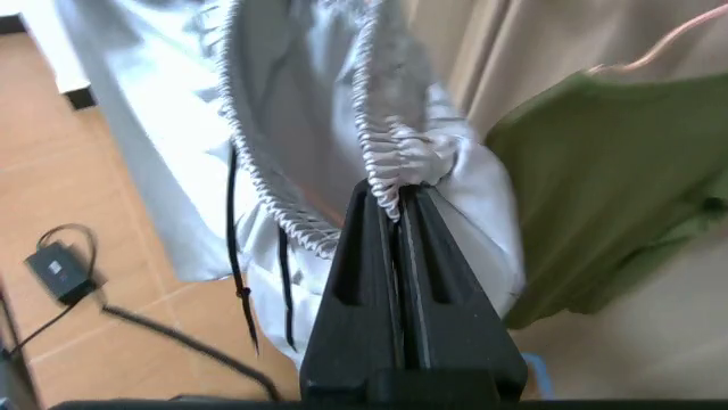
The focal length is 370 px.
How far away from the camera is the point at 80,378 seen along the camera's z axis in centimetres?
95.0

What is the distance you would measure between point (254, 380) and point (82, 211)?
0.859 metres

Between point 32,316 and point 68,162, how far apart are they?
2.022 feet

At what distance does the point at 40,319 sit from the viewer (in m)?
1.035

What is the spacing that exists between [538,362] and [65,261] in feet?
4.670

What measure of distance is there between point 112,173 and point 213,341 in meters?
0.791

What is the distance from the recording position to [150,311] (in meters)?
1.065

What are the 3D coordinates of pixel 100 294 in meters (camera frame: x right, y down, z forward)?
(-0.775, 0.269, 1.087)

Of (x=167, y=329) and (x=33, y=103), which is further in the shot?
(x=33, y=103)

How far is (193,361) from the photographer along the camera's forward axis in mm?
991

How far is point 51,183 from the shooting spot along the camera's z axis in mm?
1323

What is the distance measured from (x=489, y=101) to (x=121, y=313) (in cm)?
113.2

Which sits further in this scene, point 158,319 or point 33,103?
point 33,103

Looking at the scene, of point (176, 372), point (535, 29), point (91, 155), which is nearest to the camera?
point (535, 29)

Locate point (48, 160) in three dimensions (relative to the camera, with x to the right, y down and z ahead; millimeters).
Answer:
(-1192, -167, 1389)

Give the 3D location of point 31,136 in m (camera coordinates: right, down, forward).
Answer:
(-1.319, -0.271, 1.457)

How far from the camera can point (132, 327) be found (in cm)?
103.4

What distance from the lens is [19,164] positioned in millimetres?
1366

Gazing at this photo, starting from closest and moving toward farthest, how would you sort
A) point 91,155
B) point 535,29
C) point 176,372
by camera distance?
point 535,29 → point 176,372 → point 91,155

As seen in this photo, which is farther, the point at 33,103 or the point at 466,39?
the point at 33,103

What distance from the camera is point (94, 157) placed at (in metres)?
1.410

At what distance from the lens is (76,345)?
998 mm

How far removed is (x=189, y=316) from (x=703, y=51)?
4.035 ft
